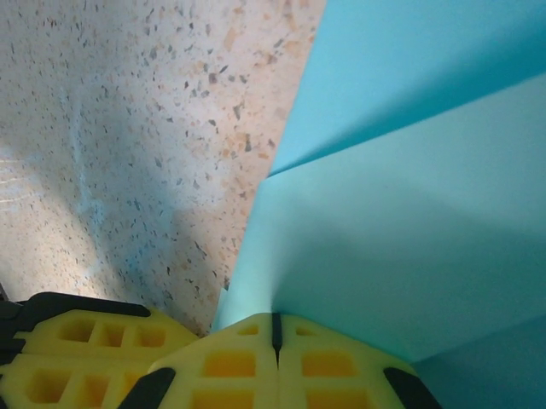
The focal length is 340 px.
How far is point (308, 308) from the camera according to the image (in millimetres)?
85

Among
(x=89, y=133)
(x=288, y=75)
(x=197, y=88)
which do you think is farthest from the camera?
(x=89, y=133)

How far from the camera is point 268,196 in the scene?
86mm

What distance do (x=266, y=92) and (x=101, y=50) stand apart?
0.275 ft

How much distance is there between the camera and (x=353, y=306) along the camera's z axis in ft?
0.249

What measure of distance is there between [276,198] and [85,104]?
0.110 metres

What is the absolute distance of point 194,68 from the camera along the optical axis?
94 millimetres

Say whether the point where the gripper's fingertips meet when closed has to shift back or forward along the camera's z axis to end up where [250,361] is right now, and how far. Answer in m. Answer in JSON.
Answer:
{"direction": "back", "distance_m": 0.023}

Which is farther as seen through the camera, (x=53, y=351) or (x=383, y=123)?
(x=53, y=351)

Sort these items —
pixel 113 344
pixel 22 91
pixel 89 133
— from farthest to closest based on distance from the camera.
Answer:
pixel 22 91 > pixel 89 133 > pixel 113 344

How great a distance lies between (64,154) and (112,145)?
57mm

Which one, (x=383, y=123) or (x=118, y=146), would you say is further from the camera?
(x=118, y=146)

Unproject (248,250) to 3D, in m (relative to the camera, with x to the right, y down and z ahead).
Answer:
(-0.007, 0.012, 0.095)

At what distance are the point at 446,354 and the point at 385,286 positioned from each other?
0.66 inches

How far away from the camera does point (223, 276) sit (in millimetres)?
108

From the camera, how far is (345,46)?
0.065m

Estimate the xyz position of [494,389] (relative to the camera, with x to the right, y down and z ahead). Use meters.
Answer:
(0.040, 0.033, 0.061)

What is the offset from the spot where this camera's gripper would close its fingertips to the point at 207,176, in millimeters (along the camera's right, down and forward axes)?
(-22, -44, 8)

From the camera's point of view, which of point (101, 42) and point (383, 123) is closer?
point (383, 123)

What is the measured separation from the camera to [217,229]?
104mm

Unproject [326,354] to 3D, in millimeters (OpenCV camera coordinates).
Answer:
(11, 31, 70)

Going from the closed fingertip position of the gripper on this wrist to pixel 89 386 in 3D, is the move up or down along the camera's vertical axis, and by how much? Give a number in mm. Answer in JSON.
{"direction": "down", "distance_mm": 17}

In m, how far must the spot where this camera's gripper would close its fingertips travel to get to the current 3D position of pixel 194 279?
0.041

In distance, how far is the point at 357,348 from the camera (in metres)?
0.070

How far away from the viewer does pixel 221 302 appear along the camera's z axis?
0.368 ft

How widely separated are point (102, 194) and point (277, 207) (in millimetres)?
106

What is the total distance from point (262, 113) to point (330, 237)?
3.4 centimetres
